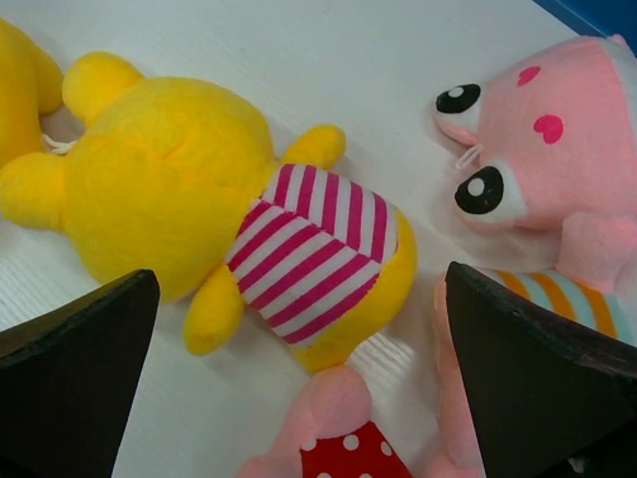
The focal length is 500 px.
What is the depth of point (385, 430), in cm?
27.7
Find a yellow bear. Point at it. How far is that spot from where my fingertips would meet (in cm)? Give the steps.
Where the fingertips would meet: pixel (300, 278), depth ≈ 14.9 cm
Yellow bear: pixel (172, 187), depth ≈ 22.1 cm
Ahead = object depth - fingertip depth = 22.1 - 14.9 = 7.2 cm
Right of the fingertips ≈ -5.9 cm
Down from the fingertips ≈ -3.1 cm
Distance = √(ahead² + right² + down²) = √(7.2² + (-5.9)² + (-3.1)²) = 9.8 cm
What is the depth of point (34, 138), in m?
0.254
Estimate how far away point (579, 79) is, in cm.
24.9
